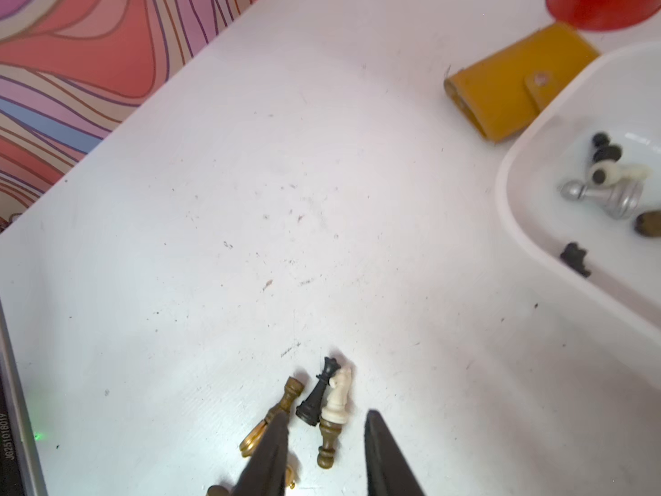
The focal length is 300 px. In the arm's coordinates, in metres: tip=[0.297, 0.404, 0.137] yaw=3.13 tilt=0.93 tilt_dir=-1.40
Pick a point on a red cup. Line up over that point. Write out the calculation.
Red cup: pixel (597, 7)
Where the gripper would land: (370, 417)
Gap right in the image ~ 0.216 m
Gap up in the image ~ 0.305 m
Image right, in the arm's axes = (cos(yaw), sin(yaw)) = (cos(3.13), sin(3.13)) = (-1.000, 0.012)
Image up, in the arm's axes = (-sin(yaw), cos(yaw)) = (-0.012, -1.000)
Move = gap right * image right + gap up * image up = 0.216 * (-1.000, 0.012) + 0.305 * (-0.012, -1.000) = (-0.220, -0.302) m
Goal = tip + move = (0.297, 0.404) + (-0.220, -0.302) = (0.077, 0.102) m
Length of the move = sqrt((-0.220)**2 + (-0.302)**2) = 0.374 m
Lined up before the move (within 0.02 m)? 0.374 >= 0.02, so no
